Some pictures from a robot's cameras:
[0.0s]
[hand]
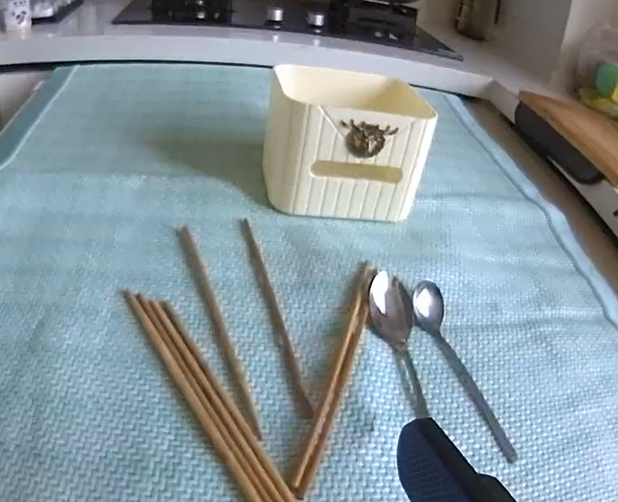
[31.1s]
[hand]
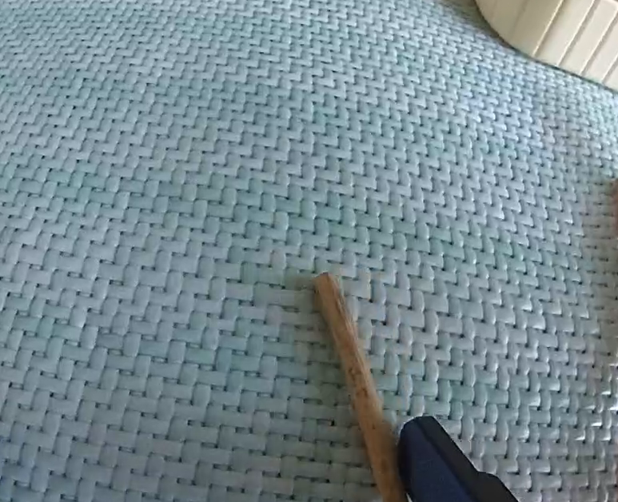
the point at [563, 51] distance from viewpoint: 8.0 inches
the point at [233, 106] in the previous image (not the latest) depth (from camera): 28.8 inches
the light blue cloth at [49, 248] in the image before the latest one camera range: 16.4 inches
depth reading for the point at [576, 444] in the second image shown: 4.9 inches
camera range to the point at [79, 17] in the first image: 35.9 inches
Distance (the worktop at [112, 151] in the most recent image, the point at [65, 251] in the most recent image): 1.5 inches
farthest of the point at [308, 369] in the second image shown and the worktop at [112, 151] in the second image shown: The worktop at [112, 151] in the second image shown
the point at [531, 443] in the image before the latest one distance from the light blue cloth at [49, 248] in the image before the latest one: 18.0 inches
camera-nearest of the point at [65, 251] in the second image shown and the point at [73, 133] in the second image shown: The point at [65, 251] in the second image shown
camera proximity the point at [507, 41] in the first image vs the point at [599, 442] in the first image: The point at [599, 442] in the first image
